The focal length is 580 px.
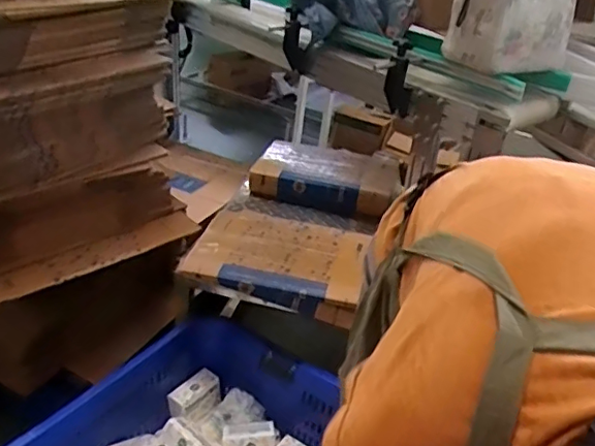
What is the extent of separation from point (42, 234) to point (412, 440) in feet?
3.49

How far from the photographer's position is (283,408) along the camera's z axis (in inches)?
55.90

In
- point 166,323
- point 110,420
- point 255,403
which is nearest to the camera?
point 110,420

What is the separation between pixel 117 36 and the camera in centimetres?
122.6

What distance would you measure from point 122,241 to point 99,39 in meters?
0.47

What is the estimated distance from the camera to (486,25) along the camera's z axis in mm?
1151

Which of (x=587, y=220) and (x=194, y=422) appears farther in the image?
(x=194, y=422)

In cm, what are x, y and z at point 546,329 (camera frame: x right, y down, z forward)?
(20.6, 8.8, 47.4)

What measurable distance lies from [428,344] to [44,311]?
45.75 inches

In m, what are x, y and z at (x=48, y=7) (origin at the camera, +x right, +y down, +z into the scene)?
(-0.448, -0.387, 1.033)

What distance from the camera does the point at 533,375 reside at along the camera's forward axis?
1.509 ft

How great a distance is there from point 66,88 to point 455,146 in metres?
0.84

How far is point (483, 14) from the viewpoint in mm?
1148

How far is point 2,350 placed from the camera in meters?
1.41

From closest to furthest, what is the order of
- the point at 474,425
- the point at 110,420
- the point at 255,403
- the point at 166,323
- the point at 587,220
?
the point at 474,425
the point at 587,220
the point at 110,420
the point at 255,403
the point at 166,323

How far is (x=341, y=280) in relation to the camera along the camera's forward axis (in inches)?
51.57

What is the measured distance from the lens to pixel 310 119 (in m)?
2.94

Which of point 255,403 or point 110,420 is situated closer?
point 110,420

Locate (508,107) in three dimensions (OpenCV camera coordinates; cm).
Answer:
(42.8, -23.4, 116.6)

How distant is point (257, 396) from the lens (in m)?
1.43

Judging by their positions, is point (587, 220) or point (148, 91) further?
point (148, 91)

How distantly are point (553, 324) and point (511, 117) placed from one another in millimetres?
796

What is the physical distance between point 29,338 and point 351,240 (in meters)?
0.84
